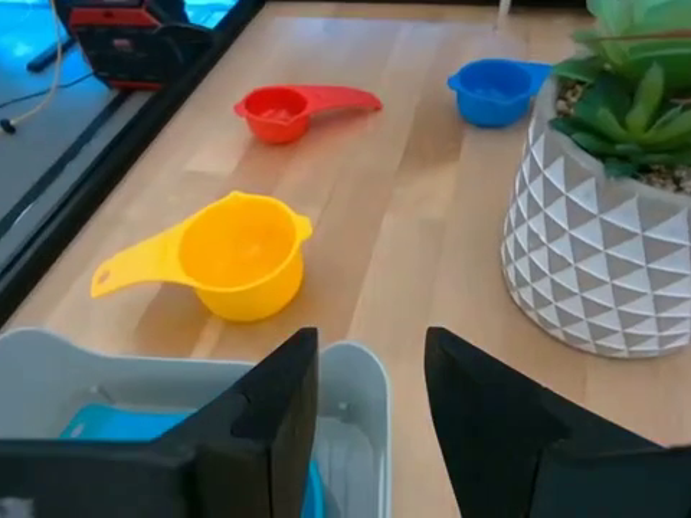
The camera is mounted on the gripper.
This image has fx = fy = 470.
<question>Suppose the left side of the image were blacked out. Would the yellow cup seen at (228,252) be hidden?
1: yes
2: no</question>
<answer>1</answer>
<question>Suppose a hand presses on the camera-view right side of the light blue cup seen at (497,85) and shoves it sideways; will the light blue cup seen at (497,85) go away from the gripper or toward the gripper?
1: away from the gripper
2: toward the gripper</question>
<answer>2</answer>
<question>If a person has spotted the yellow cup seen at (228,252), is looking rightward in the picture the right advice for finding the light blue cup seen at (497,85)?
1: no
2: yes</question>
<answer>2</answer>
